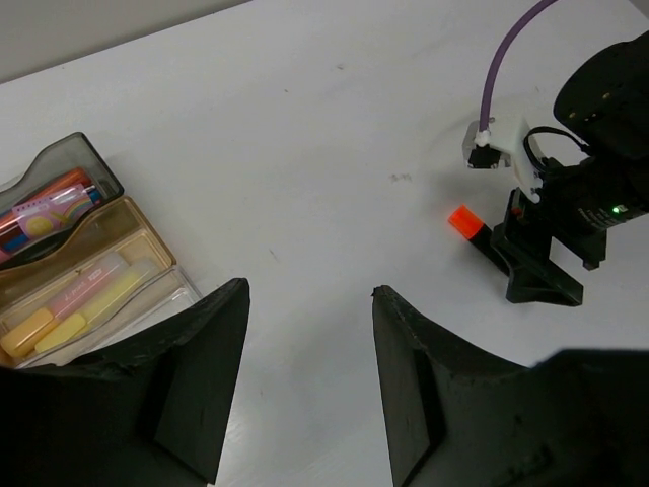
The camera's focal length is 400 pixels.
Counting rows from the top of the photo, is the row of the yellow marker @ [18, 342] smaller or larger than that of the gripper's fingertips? The row number is larger for the yellow marker @ [18, 342].
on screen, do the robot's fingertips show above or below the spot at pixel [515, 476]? The robot's fingertips appear above the spot at pixel [515, 476] in the image.
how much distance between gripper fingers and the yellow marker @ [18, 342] Estimated at 0.313 m.
